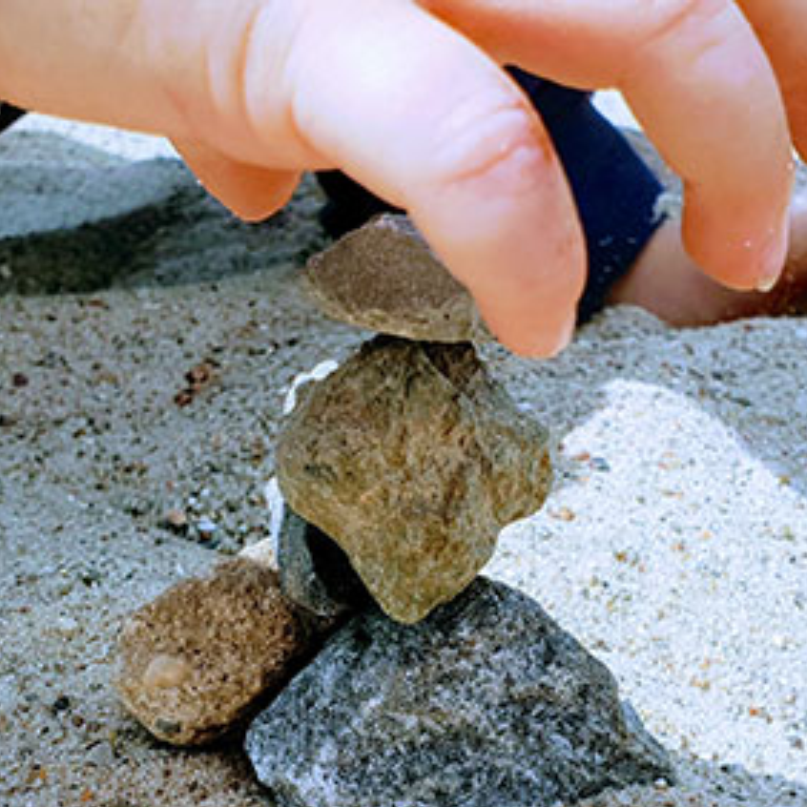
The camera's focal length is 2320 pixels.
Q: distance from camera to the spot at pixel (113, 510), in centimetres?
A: about 32 centimetres
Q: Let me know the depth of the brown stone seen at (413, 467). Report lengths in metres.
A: about 0.23 metres
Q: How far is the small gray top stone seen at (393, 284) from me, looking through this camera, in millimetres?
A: about 225 millimetres
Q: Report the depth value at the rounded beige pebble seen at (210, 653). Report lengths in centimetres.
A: about 25 centimetres
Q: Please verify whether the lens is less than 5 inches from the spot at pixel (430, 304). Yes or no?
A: no
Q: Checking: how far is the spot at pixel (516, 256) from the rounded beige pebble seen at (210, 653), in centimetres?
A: about 8 centimetres
